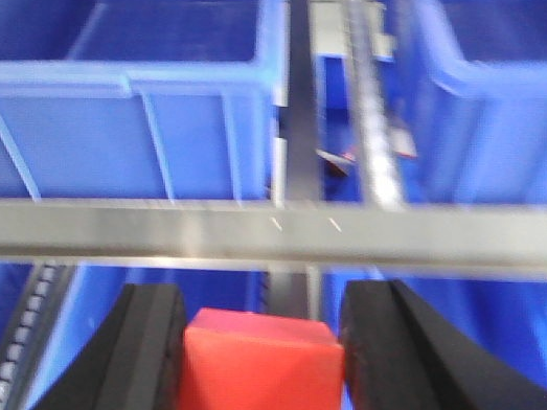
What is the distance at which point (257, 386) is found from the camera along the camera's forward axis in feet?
0.35

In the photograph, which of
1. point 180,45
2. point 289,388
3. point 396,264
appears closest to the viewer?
point 289,388

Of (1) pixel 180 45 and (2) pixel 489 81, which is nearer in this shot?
(2) pixel 489 81

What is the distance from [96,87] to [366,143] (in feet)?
1.08

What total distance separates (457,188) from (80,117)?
34.1 centimetres

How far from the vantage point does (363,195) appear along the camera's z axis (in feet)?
1.81

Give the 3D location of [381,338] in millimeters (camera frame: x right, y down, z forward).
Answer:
(20, 24, 97)

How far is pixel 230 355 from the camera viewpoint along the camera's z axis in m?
0.11

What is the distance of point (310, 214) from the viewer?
1.643ft

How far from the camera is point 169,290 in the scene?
0.11m

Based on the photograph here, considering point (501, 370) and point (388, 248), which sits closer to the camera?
point (501, 370)

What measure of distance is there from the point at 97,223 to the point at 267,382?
447mm

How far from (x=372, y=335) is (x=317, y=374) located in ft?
0.06

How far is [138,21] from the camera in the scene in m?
0.79

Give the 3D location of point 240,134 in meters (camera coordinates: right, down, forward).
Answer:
(-0.029, -0.060, 0.439)

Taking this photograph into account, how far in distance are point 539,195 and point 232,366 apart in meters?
0.46

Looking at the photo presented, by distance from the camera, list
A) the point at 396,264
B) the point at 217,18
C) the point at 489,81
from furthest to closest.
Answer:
the point at 217,18 > the point at 396,264 > the point at 489,81

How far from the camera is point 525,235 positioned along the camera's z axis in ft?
1.66

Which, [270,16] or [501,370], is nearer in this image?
[501,370]

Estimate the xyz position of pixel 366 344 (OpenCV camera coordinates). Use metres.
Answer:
(0.017, 0.025, 0.096)

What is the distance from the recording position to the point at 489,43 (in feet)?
2.35

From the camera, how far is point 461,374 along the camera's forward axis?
7.8cm

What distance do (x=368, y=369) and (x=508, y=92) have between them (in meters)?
0.37
